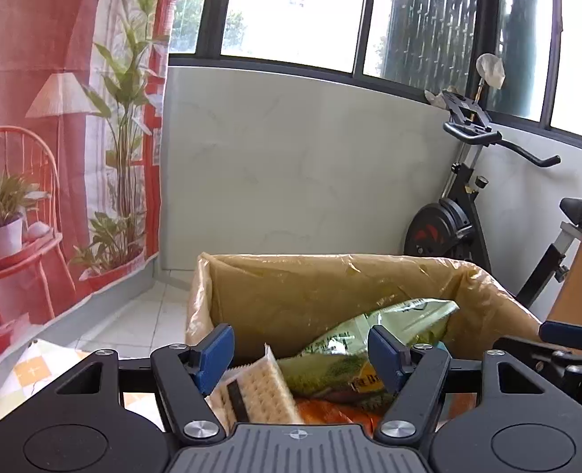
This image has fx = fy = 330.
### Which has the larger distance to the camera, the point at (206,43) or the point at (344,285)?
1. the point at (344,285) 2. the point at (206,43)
2.

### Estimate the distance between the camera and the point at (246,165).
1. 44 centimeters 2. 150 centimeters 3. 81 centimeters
2.

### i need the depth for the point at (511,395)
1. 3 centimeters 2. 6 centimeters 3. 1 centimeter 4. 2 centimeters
2.

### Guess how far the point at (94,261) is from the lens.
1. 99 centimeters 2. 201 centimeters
1.

